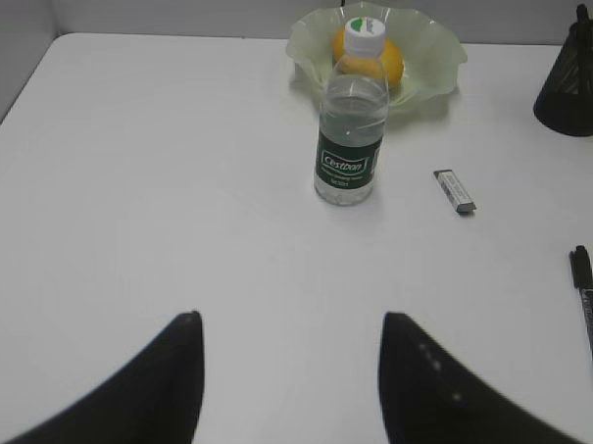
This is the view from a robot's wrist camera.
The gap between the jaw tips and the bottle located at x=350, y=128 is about 31 centimeters.
